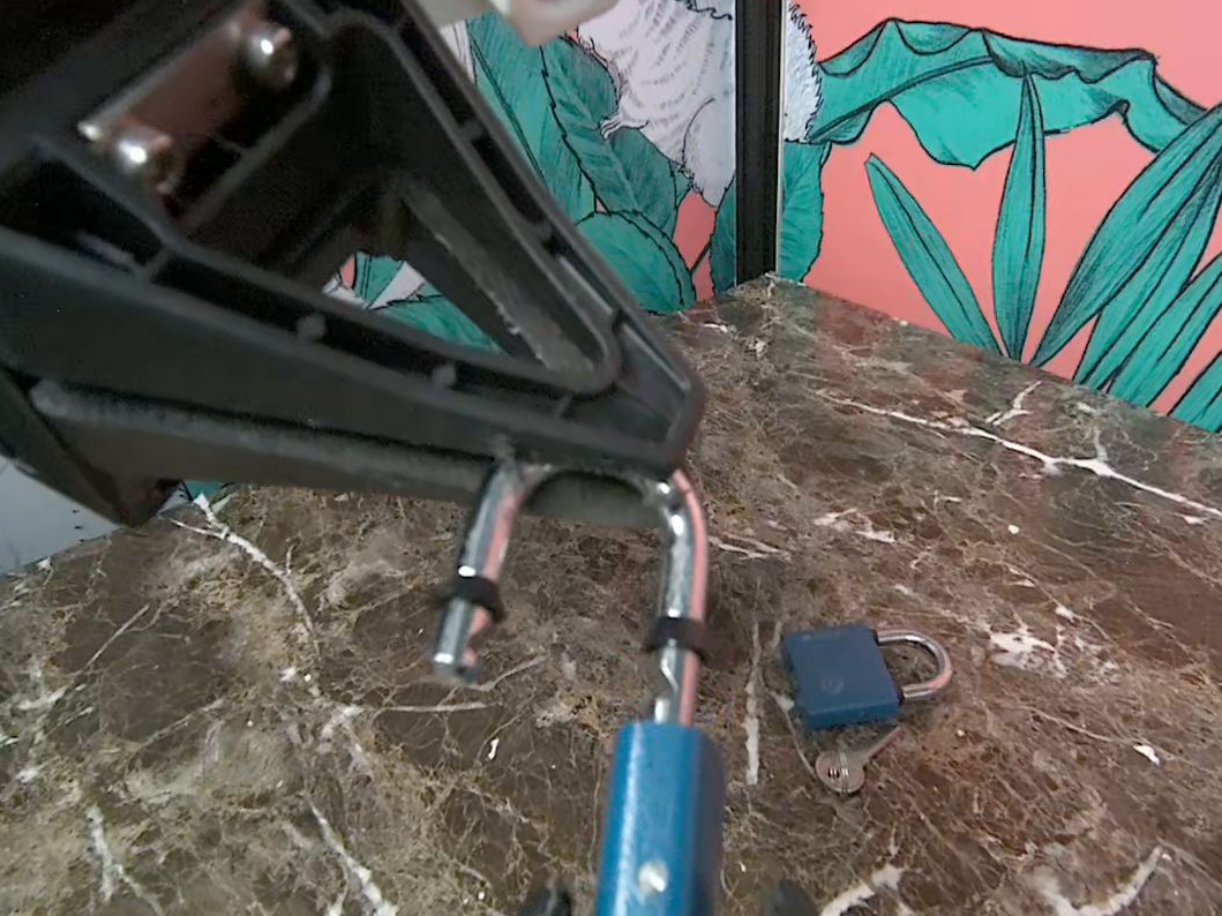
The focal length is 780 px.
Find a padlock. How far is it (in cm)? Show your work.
Pixel: (846, 688)
Endpoints: (862, 624), (875, 720)
Size in the image = √((875 - 862)² + (720 - 624)²) = 97 px
True size ≈ 4.1 cm
Depth = focal length × true size / size in the image = 780 × 4.1 / 97 = 33.0 cm
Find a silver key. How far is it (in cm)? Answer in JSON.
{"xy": [839, 768], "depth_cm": 30.9}
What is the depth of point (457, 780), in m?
0.317
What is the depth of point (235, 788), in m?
0.318
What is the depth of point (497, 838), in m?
0.295
